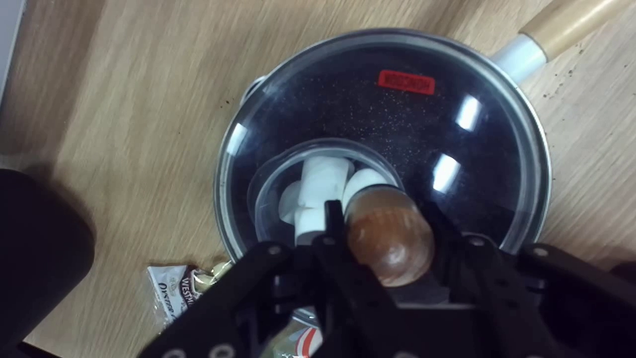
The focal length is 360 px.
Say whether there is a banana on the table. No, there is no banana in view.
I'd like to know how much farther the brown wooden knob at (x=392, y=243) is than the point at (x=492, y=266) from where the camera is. About 0.035 metres.
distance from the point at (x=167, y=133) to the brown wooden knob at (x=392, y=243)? About 0.203 metres.
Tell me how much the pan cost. Can't tell from the photo.
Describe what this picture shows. A dark robotic gripper is over a round pan with a glass lid and a brown knob, on a wood-grain surface with a few small packets nearby.
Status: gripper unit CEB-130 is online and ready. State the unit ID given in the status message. The unit ID is CEB-130.
